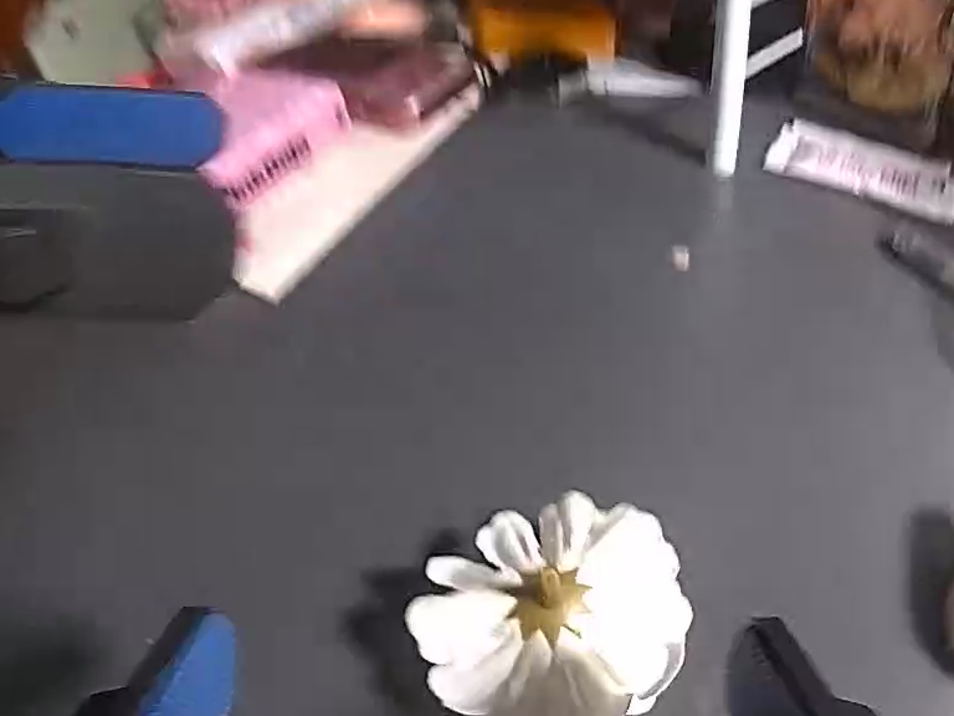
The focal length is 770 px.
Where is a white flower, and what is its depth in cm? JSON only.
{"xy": [567, 635], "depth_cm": 14.6}
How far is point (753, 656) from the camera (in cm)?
10.0
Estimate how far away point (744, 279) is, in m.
0.246
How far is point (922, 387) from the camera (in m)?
0.208
